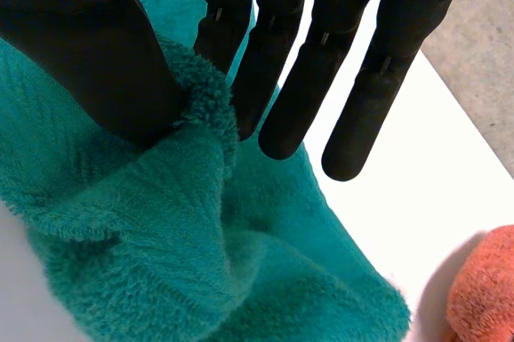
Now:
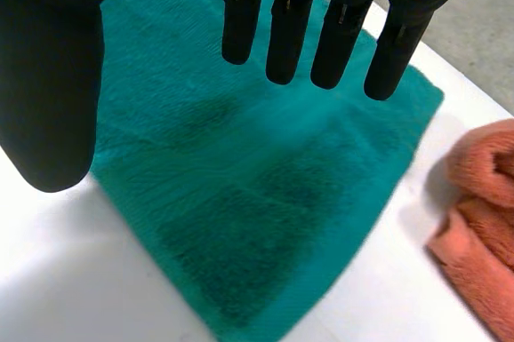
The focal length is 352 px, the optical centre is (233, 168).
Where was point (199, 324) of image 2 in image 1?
out of view
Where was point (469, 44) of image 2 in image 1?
[496, 104]
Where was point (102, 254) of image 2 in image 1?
out of view
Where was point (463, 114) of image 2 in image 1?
[473, 195]
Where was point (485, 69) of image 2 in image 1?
[505, 134]
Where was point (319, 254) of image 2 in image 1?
out of view
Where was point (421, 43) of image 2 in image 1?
[446, 90]
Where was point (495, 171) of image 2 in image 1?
out of view
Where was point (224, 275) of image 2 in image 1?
out of view
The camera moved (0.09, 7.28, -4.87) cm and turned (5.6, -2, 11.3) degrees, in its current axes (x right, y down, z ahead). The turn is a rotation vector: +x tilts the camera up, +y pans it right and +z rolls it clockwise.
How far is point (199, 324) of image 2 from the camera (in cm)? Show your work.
Same point in image 1: out of view, so can't triangulate
Depth ≈ 12.8 cm
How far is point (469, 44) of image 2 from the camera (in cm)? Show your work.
Same point in image 1: (496, 104)
Lens distortion: small
With the camera's turn undone = (496, 104) rotated by (-5.6, 2, -11.3) degrees = (495, 86)
Shift in y = 86 - 44 = 42 px
Pixels from centre = 86 - 168 = -82 px
Depth = (focal length * move down - pixels from centre * move ahead) / shift = (352 * 7.28 - (-82) * (-4.87)) / 42 = (2562.56 - 399.34) / 42 = 2163.22 / 42 = 51.5 cm
